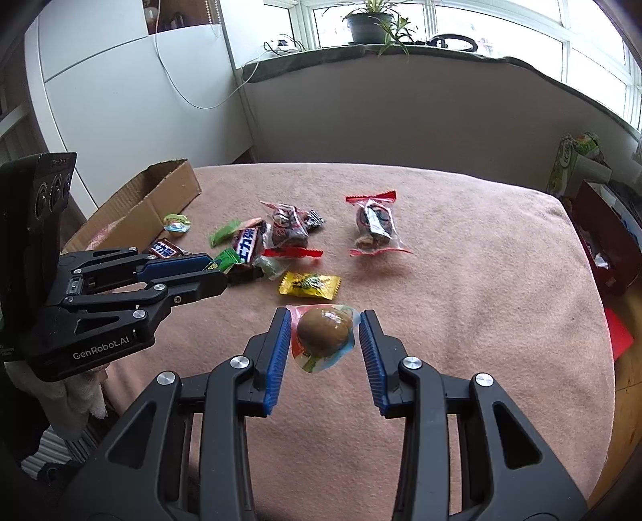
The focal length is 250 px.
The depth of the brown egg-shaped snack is 10.6 centimeters.
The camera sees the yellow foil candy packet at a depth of 20.1 centimeters.
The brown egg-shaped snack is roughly 2.4 centimeters across.
